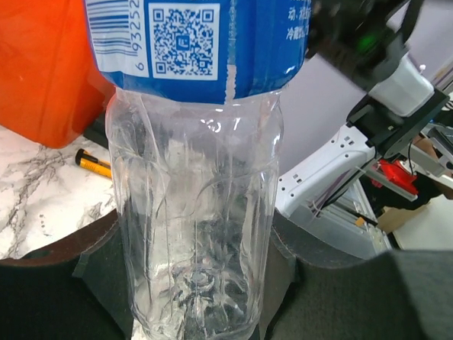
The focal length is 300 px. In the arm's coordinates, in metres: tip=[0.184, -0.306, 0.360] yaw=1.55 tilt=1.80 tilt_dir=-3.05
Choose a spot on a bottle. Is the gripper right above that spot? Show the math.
Bottle: pixel (194, 166)
Going straight down, the gripper lands: below the image
Gap right in the image ≈ -0.021 m
Gap up in the image ≈ -0.044 m (measured parallel to the ground, though from here the point appears above the landing spot)
Image right, in the arm's axes = (cos(yaw), sin(yaw)) = (cos(1.55), sin(1.55)) = (0.021, 1.000)
Image up, in the arm's axes = (-sin(yaw), cos(yaw)) = (-1.000, 0.021)
Move = gap right × image right + gap up × image up = -0.021 × (0.021, 1.000) + (-0.044) × (-1.000, 0.021) = (0.044, -0.022) m
Goal = tip + move = (0.184, -0.306) + (0.044, -0.022) = (0.228, -0.328) m
Length of the move = √(0.044² + (-0.022)²) = 0.049 m
Lined up (within 0.02 m)? 0.049 ≥ 0.02, so no
